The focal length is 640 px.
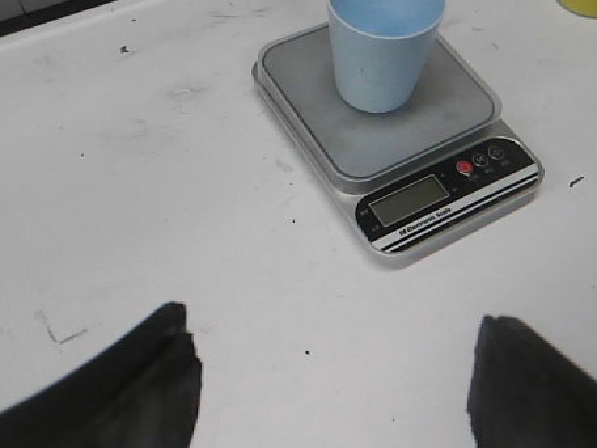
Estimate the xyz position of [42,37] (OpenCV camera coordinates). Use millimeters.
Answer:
(-210, -154, 548)

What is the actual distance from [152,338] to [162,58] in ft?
1.539

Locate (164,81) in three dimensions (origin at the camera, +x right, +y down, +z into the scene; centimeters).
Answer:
(-10.7, -11.4, 52.2)

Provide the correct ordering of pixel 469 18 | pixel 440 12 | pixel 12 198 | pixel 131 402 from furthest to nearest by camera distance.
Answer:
pixel 469 18 → pixel 12 198 → pixel 440 12 → pixel 131 402

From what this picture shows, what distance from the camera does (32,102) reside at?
0.510 m

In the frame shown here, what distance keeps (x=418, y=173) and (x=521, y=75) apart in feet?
0.518

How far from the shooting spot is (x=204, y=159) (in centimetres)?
48.0

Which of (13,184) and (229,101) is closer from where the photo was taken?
(13,184)

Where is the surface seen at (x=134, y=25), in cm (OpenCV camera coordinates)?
(-13.9, -16.9, 55.6)

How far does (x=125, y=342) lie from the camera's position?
0.329 ft

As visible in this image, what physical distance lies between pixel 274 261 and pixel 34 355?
0.154 m

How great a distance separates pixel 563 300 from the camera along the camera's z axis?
0.417m

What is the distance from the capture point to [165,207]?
458 mm

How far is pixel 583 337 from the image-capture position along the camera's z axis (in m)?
0.403

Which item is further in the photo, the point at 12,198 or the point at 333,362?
the point at 12,198

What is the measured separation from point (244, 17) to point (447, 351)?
13.28 inches

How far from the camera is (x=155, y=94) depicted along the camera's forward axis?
514mm

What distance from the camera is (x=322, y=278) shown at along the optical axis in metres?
0.427

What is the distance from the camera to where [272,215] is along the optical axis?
454 millimetres

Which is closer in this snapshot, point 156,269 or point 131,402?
point 131,402

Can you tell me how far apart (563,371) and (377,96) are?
1.175 feet

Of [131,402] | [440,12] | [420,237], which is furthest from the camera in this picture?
[420,237]

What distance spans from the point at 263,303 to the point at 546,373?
0.334m
